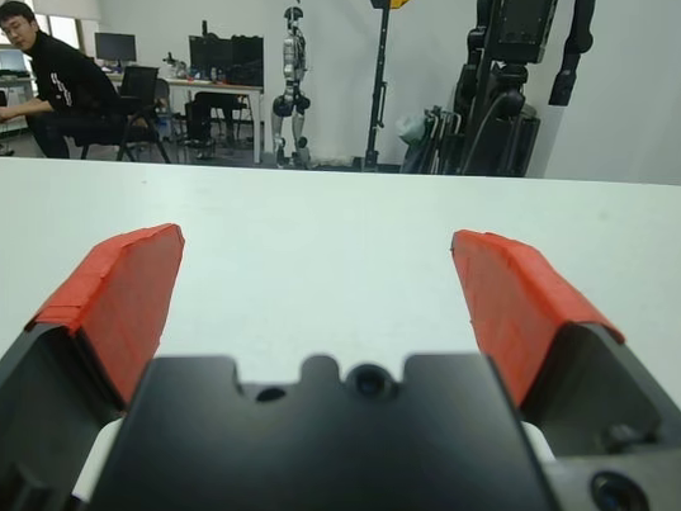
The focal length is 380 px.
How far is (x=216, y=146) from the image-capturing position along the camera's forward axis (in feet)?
12.390

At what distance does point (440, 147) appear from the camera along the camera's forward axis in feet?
7.801

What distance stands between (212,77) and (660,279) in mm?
3646

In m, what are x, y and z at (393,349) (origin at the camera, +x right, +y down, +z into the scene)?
(0.034, 0.059, 0.241)

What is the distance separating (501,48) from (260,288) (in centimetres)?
205.8

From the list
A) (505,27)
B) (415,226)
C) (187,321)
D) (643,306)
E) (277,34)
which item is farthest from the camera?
(277,34)

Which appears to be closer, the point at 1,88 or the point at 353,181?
the point at 353,181

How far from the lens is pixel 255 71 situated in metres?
3.341

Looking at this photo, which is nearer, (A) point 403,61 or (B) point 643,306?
(B) point 643,306

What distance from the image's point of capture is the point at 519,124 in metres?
2.164

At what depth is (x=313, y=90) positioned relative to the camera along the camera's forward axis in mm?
3136

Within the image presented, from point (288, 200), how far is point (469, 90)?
6.680ft

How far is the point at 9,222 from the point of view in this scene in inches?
14.83

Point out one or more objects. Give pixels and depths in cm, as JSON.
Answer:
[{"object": "person", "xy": [52, 81], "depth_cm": 215.1}]

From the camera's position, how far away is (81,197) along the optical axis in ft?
1.532

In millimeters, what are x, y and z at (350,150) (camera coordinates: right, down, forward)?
(84, -889, 3277)

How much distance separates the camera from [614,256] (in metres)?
0.413

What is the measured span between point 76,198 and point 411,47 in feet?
9.992
